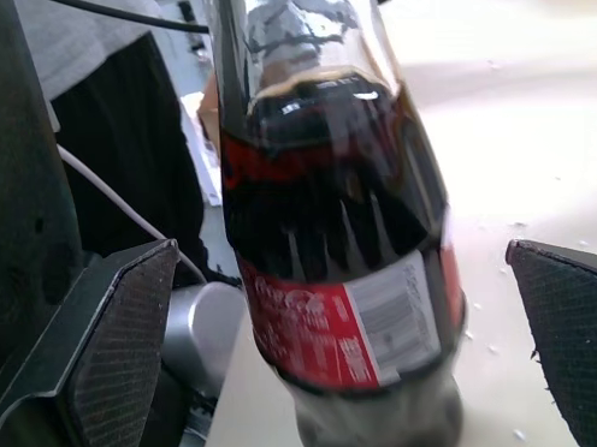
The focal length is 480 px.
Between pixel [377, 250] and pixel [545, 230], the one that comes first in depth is pixel [377, 250].
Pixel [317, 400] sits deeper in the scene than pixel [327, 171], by 2.8 cm.
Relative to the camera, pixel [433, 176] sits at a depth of 10.3 cm.
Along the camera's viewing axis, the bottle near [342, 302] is 10.2 cm out.
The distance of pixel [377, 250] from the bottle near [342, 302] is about 1.4 cm.
